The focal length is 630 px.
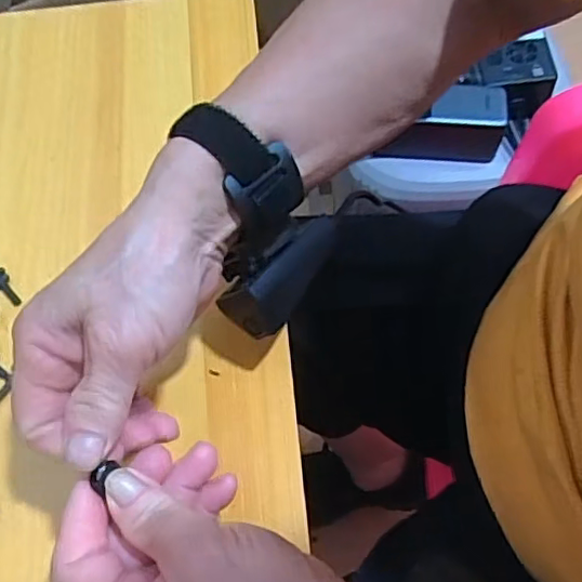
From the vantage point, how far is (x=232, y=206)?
0.278 meters

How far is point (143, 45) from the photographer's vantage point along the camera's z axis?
0.474m

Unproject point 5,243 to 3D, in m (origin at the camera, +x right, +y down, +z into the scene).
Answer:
(-0.178, -0.027, 0.390)

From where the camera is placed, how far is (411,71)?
0.306 meters

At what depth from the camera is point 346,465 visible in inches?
27.32

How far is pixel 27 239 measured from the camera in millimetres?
394

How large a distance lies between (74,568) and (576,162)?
429 mm

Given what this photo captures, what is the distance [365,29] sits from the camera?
29.2 centimetres

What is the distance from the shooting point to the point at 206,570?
20.7 cm

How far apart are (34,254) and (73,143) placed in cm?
9.0

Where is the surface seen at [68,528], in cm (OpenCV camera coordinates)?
(-8.6, 9.2, 22.8)

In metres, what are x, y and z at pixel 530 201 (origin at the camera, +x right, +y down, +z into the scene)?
(0.175, -0.062, 0.476)

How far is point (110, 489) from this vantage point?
233mm

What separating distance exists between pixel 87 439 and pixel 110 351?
37 mm

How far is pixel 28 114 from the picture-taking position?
442 millimetres

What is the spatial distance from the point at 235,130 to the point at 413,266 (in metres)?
0.219
